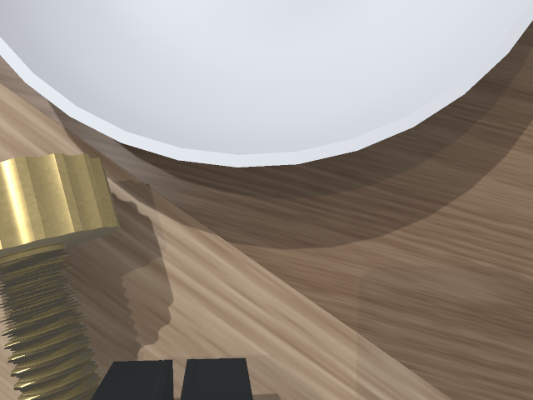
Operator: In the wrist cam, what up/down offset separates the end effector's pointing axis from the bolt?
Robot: 0.04 m up.
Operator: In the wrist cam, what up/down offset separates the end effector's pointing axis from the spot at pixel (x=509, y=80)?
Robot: 0.08 m up.
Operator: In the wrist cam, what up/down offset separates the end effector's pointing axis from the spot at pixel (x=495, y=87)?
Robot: 0.08 m up.
